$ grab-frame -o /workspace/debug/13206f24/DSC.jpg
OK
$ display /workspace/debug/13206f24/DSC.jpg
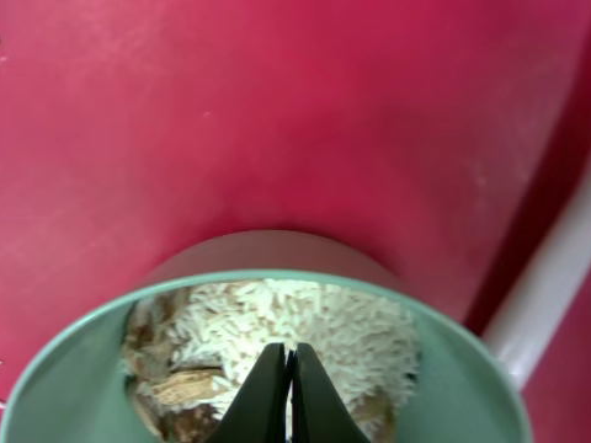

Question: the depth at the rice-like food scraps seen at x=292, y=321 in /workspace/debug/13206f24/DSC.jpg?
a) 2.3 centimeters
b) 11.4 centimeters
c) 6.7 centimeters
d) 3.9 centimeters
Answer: b) 11.4 centimeters

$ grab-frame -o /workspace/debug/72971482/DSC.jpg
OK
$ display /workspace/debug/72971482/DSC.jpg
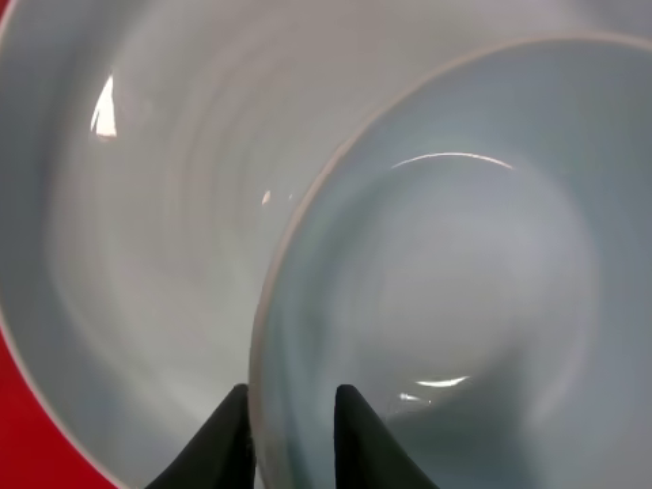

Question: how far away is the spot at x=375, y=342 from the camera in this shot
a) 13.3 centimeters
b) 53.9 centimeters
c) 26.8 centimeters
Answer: a) 13.3 centimeters

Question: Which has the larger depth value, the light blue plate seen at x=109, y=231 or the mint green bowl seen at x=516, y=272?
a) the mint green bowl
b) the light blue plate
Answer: a) the mint green bowl

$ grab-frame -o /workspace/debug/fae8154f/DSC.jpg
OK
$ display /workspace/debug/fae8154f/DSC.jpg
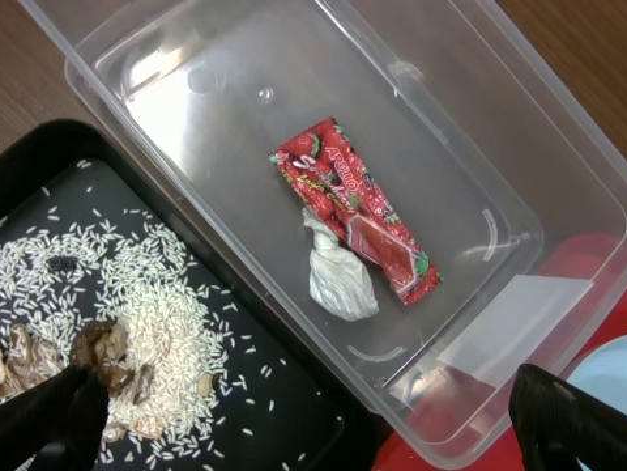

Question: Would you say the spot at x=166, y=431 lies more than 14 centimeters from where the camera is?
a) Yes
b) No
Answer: a) Yes

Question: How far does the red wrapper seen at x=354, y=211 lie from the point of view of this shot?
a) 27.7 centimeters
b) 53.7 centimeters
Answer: a) 27.7 centimeters

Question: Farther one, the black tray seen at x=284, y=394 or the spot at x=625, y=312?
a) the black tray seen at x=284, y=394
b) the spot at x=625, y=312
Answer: b) the spot at x=625, y=312

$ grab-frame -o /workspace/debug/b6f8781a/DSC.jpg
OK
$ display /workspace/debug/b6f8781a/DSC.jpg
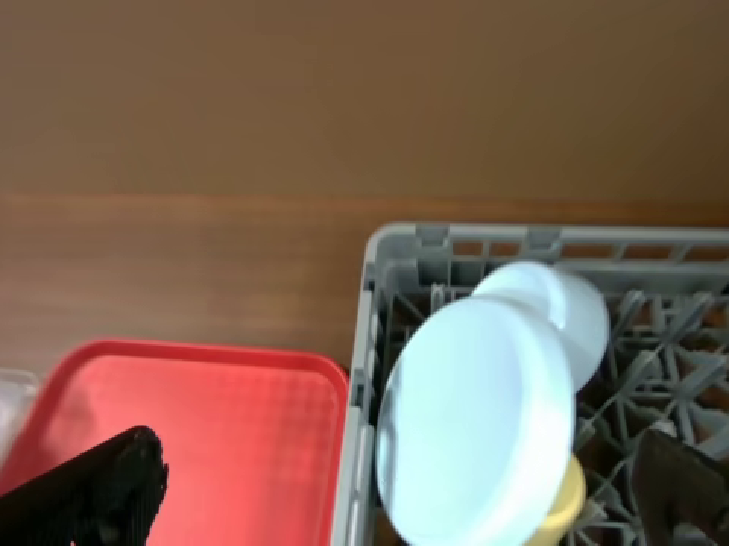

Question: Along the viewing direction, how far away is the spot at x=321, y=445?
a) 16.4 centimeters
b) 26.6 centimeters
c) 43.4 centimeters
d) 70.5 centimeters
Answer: c) 43.4 centimeters

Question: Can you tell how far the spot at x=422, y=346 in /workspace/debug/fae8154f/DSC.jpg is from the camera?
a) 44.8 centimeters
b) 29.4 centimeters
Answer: b) 29.4 centimeters

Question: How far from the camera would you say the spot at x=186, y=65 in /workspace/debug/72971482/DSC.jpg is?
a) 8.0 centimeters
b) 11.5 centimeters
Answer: b) 11.5 centimeters

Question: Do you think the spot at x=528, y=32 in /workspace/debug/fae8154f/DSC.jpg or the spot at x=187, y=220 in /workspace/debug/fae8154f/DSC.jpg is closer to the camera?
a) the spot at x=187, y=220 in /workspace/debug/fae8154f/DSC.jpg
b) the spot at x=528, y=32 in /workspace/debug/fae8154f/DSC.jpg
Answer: a) the spot at x=187, y=220 in /workspace/debug/fae8154f/DSC.jpg

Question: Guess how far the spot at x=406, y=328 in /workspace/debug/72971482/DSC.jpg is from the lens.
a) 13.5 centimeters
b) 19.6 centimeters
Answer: a) 13.5 centimeters

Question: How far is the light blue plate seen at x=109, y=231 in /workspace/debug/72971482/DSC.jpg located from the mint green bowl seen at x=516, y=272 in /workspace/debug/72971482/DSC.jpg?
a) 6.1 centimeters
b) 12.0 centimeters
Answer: b) 12.0 centimeters

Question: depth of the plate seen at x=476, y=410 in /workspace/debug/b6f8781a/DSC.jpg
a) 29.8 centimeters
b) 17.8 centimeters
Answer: a) 29.8 centimeters

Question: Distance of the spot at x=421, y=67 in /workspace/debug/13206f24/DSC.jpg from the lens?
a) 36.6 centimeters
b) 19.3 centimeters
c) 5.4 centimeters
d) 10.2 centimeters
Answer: d) 10.2 centimeters

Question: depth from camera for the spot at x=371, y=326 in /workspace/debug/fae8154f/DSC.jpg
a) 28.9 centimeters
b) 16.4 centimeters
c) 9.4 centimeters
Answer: a) 28.9 centimeters

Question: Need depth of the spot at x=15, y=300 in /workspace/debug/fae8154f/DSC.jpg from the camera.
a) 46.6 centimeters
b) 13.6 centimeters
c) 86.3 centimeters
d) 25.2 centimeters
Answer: d) 25.2 centimeters

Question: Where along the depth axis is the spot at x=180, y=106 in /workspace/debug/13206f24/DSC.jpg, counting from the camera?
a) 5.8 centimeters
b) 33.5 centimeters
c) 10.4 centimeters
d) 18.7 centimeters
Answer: c) 10.4 centimeters

